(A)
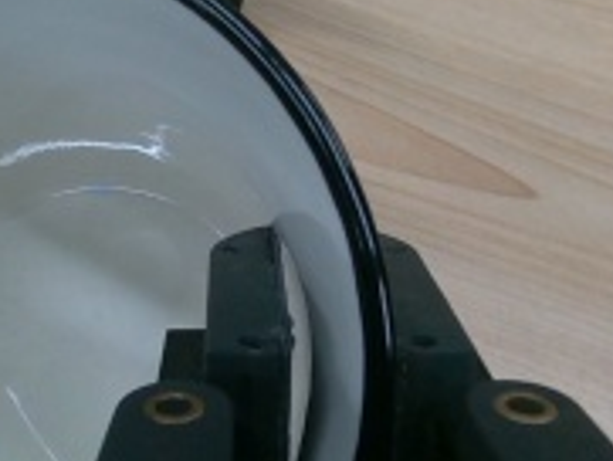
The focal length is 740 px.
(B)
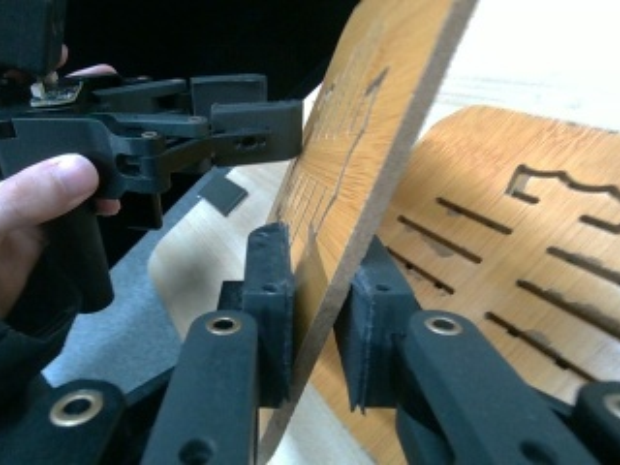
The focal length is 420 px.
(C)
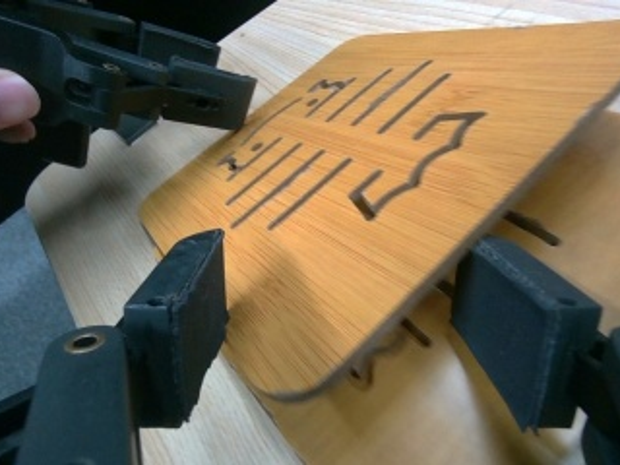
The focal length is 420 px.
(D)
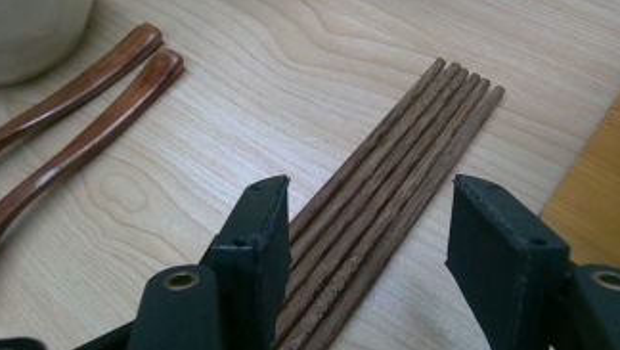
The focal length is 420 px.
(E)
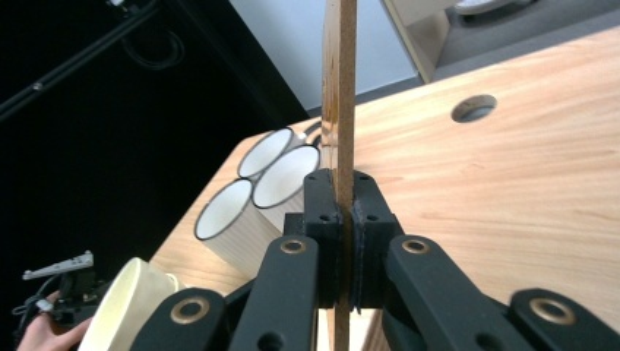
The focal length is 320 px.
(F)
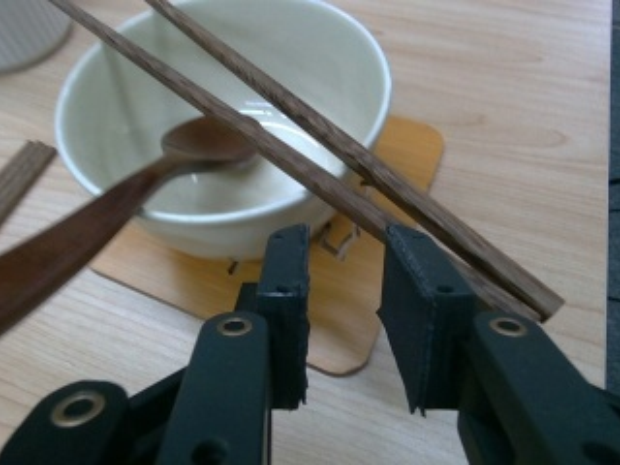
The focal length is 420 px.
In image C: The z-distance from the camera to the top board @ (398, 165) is 0.117 m.
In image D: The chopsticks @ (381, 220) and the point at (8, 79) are 0.185 m apart.
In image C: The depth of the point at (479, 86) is 0.126 m.
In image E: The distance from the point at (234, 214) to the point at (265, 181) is 0.076 m.
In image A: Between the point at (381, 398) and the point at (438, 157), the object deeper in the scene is the point at (438, 157).
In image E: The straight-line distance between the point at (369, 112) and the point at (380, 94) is 1.316 m.
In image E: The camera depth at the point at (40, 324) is 0.398 m.
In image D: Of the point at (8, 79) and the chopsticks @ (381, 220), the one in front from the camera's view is the chopsticks @ (381, 220).
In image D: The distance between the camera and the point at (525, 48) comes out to 0.185 m.
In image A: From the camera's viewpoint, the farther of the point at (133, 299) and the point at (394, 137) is the point at (394, 137).
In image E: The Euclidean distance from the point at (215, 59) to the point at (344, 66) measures 1.685 m.
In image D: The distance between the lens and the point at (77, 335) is 0.146 m.
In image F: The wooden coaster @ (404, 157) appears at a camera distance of 0.214 m.
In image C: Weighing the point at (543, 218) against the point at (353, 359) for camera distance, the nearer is the point at (353, 359).
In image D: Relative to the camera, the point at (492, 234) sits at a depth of 0.078 m.
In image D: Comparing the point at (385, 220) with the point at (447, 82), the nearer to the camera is the point at (385, 220).
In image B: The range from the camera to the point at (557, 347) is 0.125 m.
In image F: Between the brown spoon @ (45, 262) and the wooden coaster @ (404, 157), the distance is 0.169 m.
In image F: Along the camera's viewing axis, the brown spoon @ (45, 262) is 0.088 m out.
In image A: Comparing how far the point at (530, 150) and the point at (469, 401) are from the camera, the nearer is the point at (469, 401).
